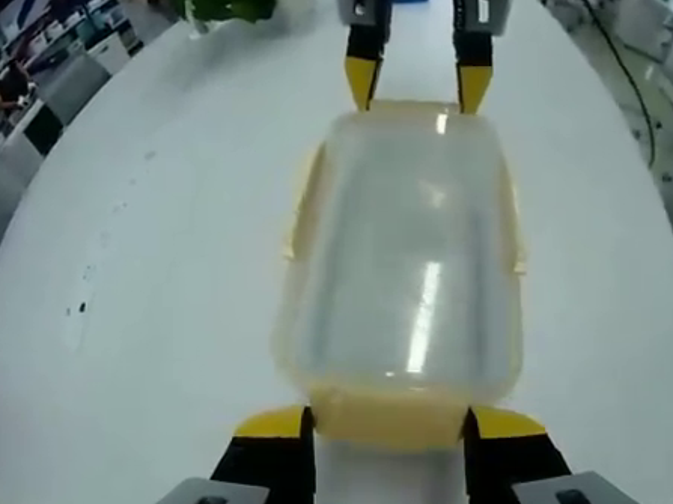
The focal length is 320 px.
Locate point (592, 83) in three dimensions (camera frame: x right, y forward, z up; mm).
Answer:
(347, 293, 247)

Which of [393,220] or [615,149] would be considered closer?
[393,220]

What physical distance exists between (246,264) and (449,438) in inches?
7.53

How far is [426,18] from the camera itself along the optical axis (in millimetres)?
430

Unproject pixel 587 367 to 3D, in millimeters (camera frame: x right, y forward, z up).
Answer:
(163, 152, -78)

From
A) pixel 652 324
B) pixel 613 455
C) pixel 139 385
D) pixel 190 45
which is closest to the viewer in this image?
pixel 613 455

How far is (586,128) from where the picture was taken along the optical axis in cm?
25.2

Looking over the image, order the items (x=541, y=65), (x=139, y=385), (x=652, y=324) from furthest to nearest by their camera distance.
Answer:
1. (x=541, y=65)
2. (x=139, y=385)
3. (x=652, y=324)

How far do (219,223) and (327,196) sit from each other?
0.356 ft

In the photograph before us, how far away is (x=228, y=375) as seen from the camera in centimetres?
20.2

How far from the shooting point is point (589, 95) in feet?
0.92

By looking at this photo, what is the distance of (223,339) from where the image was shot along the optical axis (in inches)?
8.49

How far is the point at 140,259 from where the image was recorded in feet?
0.89

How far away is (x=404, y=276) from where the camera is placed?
0.19 m

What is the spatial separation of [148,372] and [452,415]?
0.759ft

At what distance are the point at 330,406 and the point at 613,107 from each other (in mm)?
462

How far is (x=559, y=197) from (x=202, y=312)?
304 millimetres

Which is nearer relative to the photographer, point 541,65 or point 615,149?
point 615,149

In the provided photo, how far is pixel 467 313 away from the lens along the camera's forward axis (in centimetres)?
16.9

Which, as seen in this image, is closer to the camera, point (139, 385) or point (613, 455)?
point (613, 455)

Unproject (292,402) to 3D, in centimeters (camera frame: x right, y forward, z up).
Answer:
(-3.0, 18.5, -9.4)

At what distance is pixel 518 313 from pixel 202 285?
0.771ft

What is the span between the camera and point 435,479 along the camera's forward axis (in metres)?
0.14
